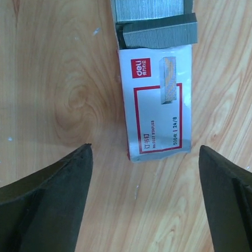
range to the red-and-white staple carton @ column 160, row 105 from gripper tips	1 inch
